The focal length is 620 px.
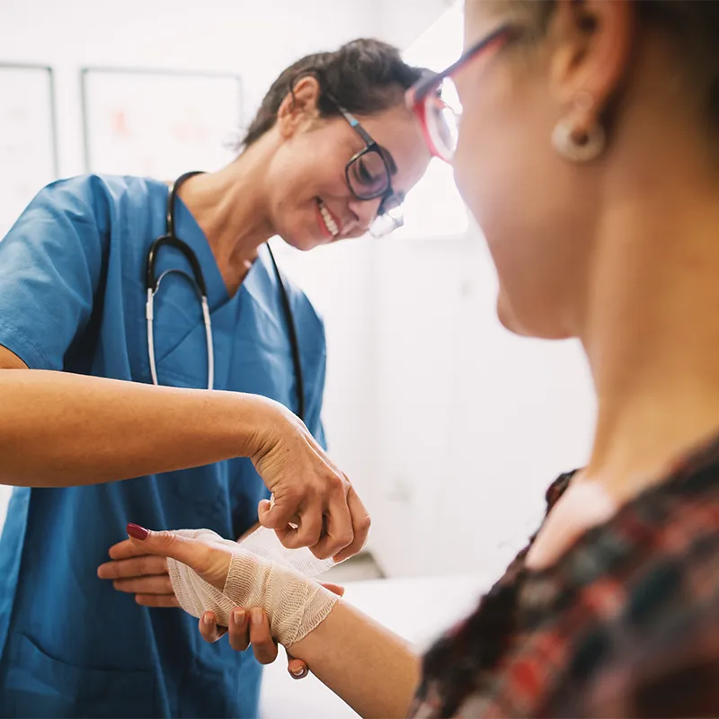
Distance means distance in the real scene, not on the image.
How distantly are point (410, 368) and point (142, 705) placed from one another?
1.68m

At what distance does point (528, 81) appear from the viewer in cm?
36

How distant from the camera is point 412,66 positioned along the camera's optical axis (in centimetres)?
105

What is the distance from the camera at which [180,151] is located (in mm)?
2508

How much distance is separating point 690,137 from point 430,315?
1896 mm

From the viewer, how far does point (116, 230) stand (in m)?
0.91

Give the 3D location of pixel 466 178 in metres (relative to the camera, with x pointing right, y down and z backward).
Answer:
(0.07, -0.12, -0.41)

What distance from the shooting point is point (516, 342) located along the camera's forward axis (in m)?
1.58

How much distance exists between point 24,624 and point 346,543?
499mm

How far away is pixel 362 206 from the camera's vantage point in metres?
1.07

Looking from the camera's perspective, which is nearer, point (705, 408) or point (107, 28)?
point (705, 408)

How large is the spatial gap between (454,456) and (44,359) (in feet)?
4.91

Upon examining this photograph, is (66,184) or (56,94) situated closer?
(66,184)

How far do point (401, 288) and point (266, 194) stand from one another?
151cm

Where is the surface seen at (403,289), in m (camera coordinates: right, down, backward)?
(0.18, -0.28, -2.49)

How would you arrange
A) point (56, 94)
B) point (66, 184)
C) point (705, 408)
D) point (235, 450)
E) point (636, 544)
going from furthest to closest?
point (56, 94)
point (66, 184)
point (235, 450)
point (705, 408)
point (636, 544)

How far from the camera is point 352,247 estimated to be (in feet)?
9.14

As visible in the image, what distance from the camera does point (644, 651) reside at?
0.74 feet

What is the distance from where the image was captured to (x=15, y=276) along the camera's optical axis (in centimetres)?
74

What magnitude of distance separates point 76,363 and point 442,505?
148 centimetres

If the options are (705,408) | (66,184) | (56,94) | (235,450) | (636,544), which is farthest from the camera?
(56,94)

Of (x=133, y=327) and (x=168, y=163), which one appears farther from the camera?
(x=168, y=163)

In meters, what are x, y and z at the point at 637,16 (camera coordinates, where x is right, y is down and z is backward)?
(0.14, -0.17, -0.31)
